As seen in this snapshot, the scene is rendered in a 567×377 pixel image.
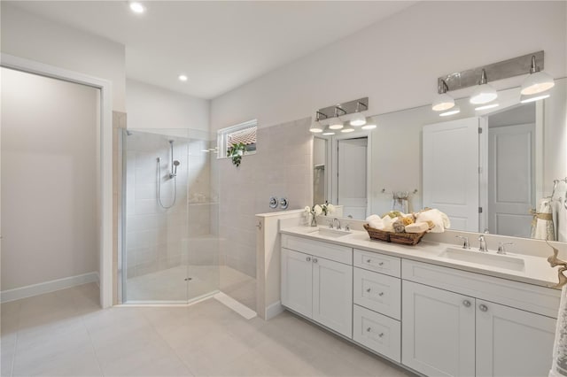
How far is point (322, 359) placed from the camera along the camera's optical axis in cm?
183

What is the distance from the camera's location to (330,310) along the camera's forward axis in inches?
81.1

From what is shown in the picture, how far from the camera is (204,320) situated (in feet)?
7.70

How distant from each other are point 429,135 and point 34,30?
11.9ft

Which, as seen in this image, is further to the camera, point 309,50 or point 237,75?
point 237,75

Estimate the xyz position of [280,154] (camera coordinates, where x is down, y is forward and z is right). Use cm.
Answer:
(-45, 317, -4)

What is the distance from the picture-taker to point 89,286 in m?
3.11

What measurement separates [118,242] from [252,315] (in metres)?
1.65

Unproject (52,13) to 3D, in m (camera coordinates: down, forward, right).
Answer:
(-1.58, 2.18, -2.09)

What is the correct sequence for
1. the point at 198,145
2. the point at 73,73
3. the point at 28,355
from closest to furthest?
the point at 28,355
the point at 73,73
the point at 198,145

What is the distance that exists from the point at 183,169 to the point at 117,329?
1.74 m

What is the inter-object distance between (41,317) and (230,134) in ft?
10.5

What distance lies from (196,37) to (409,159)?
247 centimetres

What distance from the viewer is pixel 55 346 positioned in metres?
1.95

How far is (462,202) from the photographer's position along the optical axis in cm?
185

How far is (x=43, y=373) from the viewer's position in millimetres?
1672

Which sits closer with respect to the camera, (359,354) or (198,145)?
(359,354)

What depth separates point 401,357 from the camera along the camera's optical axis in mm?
1652

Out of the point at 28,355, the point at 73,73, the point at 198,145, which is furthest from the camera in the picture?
the point at 198,145

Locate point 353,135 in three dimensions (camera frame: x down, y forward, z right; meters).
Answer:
(-0.54, 2.48, 0.73)

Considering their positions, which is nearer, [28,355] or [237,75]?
[28,355]

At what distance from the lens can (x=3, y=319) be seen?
7.57 feet

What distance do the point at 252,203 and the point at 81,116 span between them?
100 inches
